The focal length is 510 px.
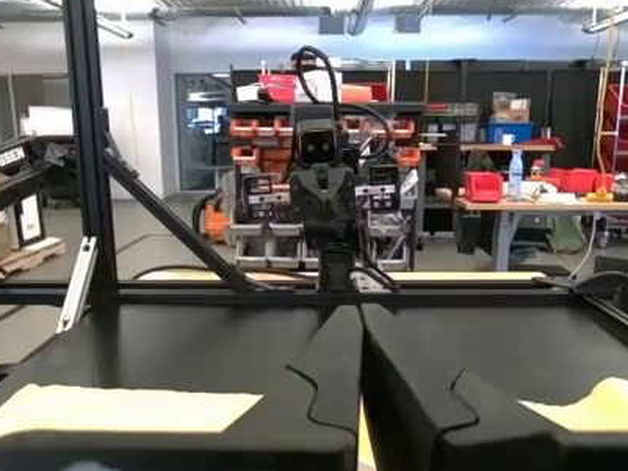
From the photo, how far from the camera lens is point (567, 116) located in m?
3.63

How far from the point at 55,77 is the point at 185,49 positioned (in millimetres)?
1270

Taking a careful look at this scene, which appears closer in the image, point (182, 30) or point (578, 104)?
point (578, 104)

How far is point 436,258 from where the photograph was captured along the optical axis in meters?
3.11

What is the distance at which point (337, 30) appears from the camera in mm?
4931

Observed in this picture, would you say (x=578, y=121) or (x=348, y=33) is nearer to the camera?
(x=578, y=121)

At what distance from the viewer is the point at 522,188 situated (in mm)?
2376

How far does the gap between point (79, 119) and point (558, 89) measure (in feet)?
12.26

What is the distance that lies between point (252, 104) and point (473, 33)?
3264 millimetres

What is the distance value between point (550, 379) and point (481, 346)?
92 millimetres

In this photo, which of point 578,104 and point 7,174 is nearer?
point 7,174

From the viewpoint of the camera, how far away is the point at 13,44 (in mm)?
4760

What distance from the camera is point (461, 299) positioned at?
72.4 cm

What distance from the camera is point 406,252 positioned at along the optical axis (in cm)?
249.5

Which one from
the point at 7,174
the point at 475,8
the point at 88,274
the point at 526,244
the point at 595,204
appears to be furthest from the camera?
the point at 475,8

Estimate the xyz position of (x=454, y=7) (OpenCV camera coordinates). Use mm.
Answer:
(1325, -2152, 4769)

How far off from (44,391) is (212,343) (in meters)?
0.19

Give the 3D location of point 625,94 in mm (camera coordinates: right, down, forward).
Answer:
(2083, -942, 3388)

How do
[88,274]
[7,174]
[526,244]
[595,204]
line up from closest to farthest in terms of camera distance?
[88,274] → [7,174] → [595,204] → [526,244]

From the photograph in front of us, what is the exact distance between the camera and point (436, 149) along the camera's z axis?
279.3cm

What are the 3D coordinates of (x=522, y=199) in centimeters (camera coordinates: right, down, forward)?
(95.2, -16.4, 232.2)

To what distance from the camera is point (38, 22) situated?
4751 mm

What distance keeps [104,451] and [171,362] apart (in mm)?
545
